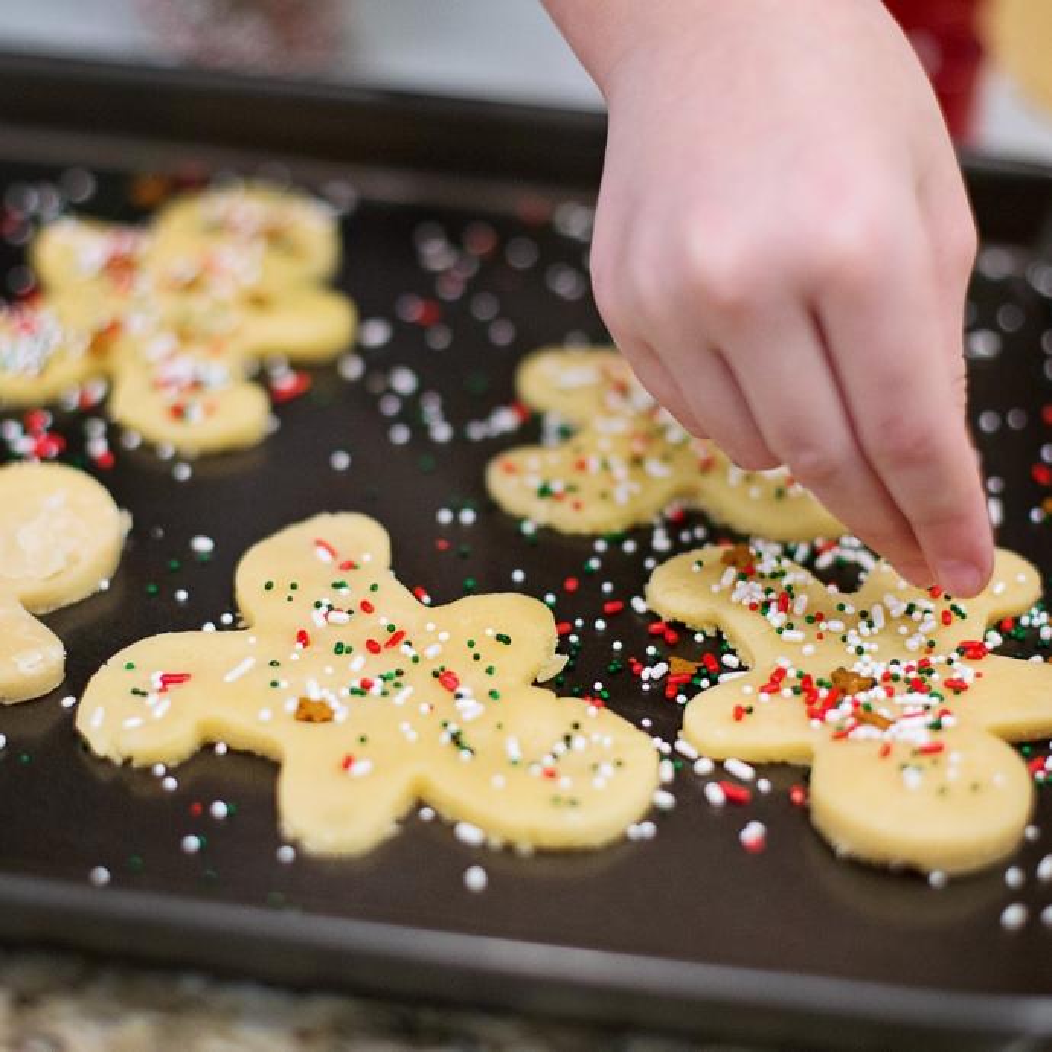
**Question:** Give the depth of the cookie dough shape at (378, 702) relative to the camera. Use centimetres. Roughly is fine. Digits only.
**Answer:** 39

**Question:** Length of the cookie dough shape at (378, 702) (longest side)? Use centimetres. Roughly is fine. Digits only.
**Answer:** 9

